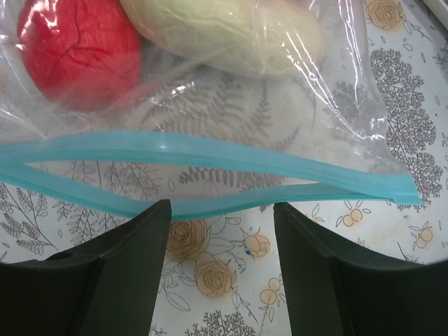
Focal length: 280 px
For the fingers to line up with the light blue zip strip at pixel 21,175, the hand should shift 13.7 cm left.
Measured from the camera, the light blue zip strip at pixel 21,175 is 18.6 cm away.
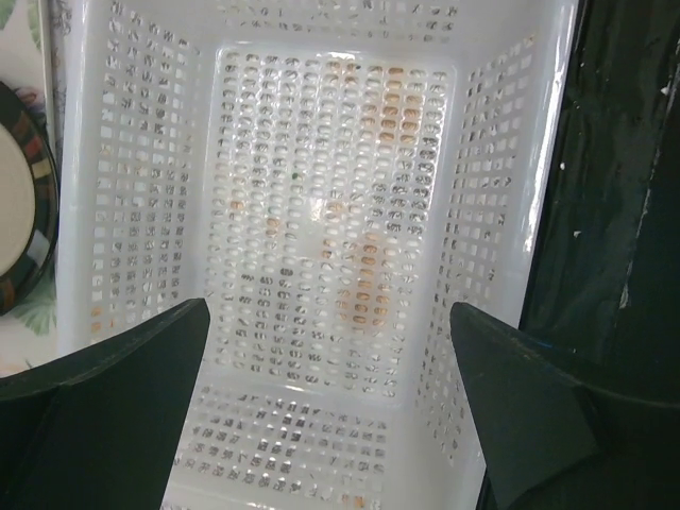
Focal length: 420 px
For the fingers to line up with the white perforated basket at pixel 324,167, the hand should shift 0.5 cm left.
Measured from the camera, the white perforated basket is 32.8 cm away.
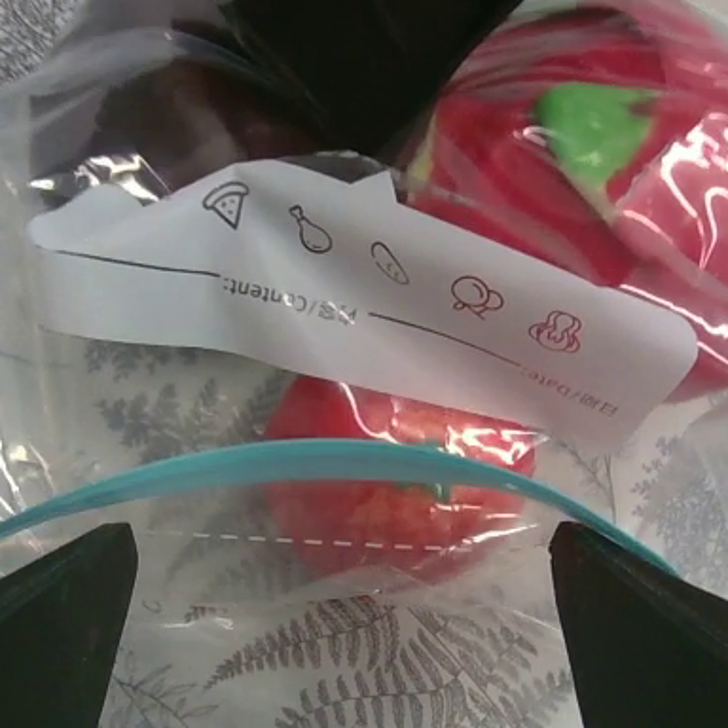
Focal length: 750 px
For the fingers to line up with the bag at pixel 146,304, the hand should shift 3.7 cm left.
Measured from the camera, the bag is 14.2 cm away.
